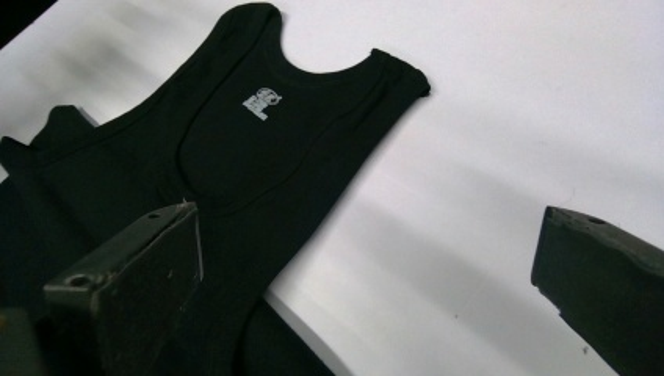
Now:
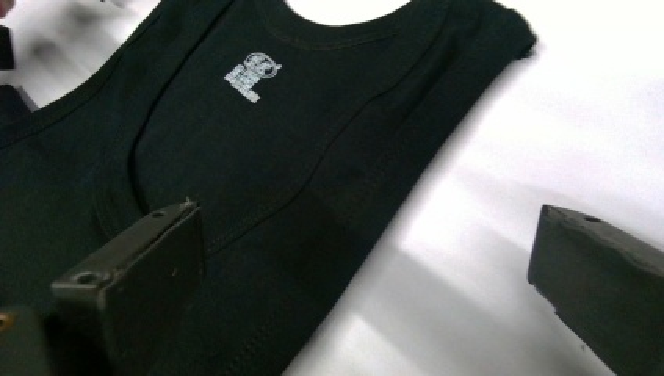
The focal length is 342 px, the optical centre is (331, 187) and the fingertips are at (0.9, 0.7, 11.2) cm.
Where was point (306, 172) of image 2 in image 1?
[297, 161]
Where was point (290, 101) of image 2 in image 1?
[287, 119]
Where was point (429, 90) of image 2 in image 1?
[371, 113]
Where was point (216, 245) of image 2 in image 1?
[240, 205]
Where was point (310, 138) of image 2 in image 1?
[300, 141]
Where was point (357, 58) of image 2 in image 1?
[330, 94]
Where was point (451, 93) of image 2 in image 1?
[383, 115]
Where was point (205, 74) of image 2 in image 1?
[229, 101]
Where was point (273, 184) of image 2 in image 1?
[276, 168]
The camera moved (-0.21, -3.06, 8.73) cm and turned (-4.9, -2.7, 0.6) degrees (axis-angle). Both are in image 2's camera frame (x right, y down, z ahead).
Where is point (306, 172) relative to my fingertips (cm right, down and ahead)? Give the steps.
In image 1: (297, 161)
Lens distortion: small
With the camera's turn undone = (297, 161) rotated by (4.9, 2.7, -0.6) degrees = (313, 132)
Shift in y = 132 - 172 = -40 px
Pixels from centre = 132 - 187 = -55 px
Depth = (focal length * move down - pixels from centre * move ahead) / shift = (342 * (-3.06) - (-55) * 8.73) / (-40) = (-1046.52 - (-480.15)) / (-40) = -566.37 / (-40) = 14.2 cm
Right of the camera = (x - centre x) * depth / focal length = (306 - 331) * 14.2 / 342 = -1.0 cm
Down from the camera = (y - centre y) * depth / focal length = (172 - 187) * 14.2 / 342 = -0.6 cm
From the fingertips = (right, down, depth) - fingertips = (-1.0, -0.6, 14.2) - (0.9, 0.7, 11.2) = (-1.9, -1.3, 3.0) cm
Between the fingers? no
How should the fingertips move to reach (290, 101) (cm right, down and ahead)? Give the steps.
In image 1: (287, 119)
Lens distortion: small
With the camera's turn undone = (287, 119) rotated by (4.9, 2.7, -0.6) degrees = (302, 89)
Shift in x = 302 - 290 = 12 px
Pixels from centre = 302 - 331 = -29 px
Depth = (focal length * move right - pixels from centre * move ahead) / shift = (342 * (-0.21) - (-29) * 8.73) / 12 = (-71.82 - (-253.17)) / 12 = 181.35 / 12 = 15.1 cm
Right of the camera = (x - centre x) * depth / focal length = (290 - 331) * 15.1 / 342 = -1.8 cm
Down from the camera = (y - centre y) * depth / focal length = (101 - 187) * 15.1 / 342 = -3.8 cm
From the fingertips = (right, down, depth) - fingertips = (-1.8, -3.8, 15.1) - (0.9, 0.7, 11.2) = (-2.7, -4.5, 3.9) cm
Between the fingers? no
